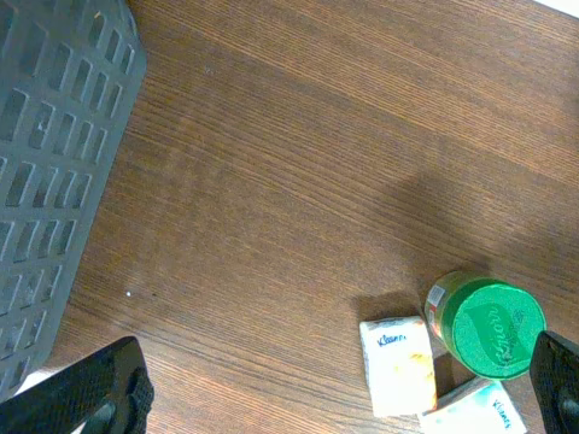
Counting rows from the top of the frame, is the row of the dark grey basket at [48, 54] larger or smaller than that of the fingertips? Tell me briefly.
The row number is smaller for the dark grey basket at [48, 54].
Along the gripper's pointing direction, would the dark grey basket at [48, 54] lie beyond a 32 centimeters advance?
no
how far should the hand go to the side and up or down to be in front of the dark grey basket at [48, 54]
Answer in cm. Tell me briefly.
Approximately 16.4 centimeters to the left and 5.9 centimeters up.
